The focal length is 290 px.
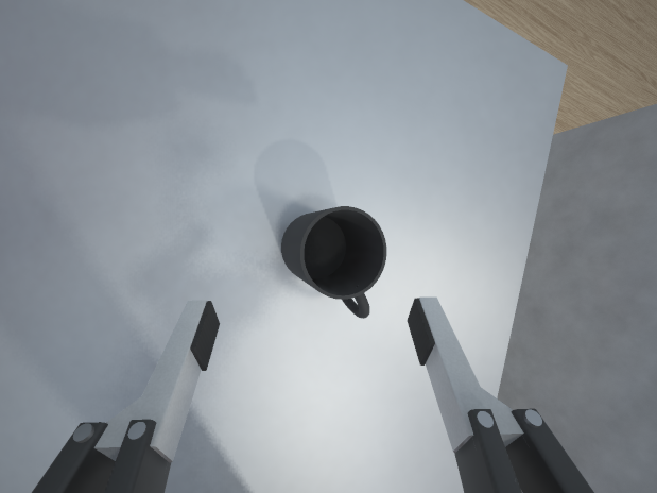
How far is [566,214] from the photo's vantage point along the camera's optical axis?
0.582m

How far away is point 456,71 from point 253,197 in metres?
0.306

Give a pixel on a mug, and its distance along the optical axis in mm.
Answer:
(336, 254), 327 mm

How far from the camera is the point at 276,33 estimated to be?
0.297 m

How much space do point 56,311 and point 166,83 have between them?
227 mm

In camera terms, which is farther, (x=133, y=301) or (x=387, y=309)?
(x=387, y=309)

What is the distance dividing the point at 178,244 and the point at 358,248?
0.581 ft

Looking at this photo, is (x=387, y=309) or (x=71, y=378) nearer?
(x=71, y=378)

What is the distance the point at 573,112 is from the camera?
159.6 cm

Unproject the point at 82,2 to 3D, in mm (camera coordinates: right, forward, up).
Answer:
(-210, 244, 208)

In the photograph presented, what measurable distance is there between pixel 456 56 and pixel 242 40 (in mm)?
265

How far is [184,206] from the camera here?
278 mm

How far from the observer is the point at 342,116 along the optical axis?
325 millimetres

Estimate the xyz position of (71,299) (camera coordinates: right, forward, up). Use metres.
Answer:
(-0.228, 0.252, -0.047)

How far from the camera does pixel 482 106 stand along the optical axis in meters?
0.387

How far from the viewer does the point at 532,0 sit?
4.785 ft

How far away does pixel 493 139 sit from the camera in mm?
396

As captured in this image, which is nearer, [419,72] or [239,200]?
[239,200]
